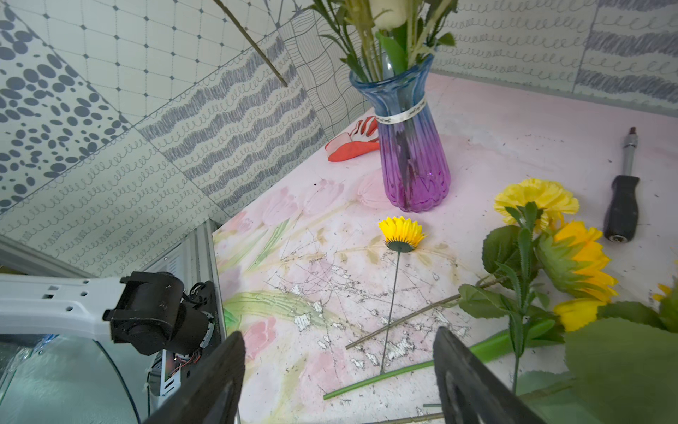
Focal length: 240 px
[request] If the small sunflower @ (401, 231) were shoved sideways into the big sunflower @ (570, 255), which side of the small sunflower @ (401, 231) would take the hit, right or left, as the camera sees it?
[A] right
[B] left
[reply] [A] right
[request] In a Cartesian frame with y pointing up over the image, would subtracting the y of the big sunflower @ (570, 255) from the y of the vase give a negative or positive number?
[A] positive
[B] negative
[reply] [A] positive
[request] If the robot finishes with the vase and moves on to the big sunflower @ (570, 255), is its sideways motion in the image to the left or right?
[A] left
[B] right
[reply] [B] right
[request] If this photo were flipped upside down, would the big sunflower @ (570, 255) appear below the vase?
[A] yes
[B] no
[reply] [B] no
